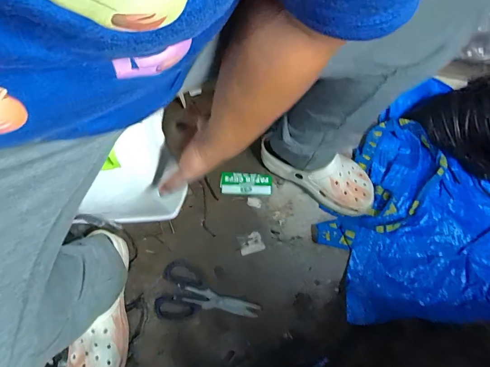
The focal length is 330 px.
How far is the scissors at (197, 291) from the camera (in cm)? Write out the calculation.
Opposite edges: (154, 308), (261, 308)
True span across the line of sight: about 19.0 cm
Span in the image = 261 - 154 = 107 px
Depth = focal length * true span / span in the image = 330 * 19.0 / 107 = 58.6 cm
